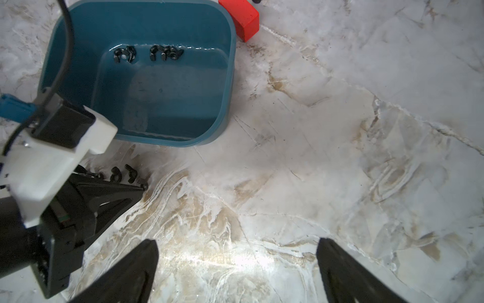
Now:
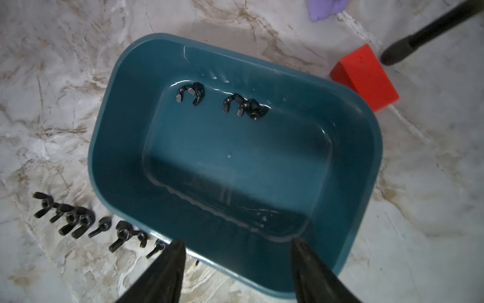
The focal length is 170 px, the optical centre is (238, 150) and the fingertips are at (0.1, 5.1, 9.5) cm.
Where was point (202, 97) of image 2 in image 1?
[135, 55]
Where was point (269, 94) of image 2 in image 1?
[177, 34]
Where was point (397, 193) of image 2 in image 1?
[282, 83]
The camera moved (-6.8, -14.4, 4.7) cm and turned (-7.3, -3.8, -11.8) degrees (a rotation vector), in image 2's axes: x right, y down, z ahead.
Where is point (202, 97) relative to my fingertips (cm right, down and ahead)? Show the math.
In image 1: (135, 55)
Lens distortion: small
Corrected for the turn = (135, 55) rotated by (7.3, 3.8, 11.8) degrees = (166, 9)
Disparity in y = 9 - 97 = -88 px
Pixels from centre = 9 - 150 = -141 px
Depth = (focal length · move down - pixels from centre · move ahead) / disparity = (170 · (-14.4) - (-141) · 4.7) / (-88) = (-2448 - (-662.7)) / (-88) = -1785.3 / (-88) = 20.3 cm
Right of the camera ≈ -4.2 cm
Down from the camera ≈ -5.9 cm
Offset = (right, down, depth) - fingertips = (-4.2, -5.9, 20.3) - (0.1, 5.1, 9.5) = (-4.3, -11.0, 10.8) cm
Between the fingers? no
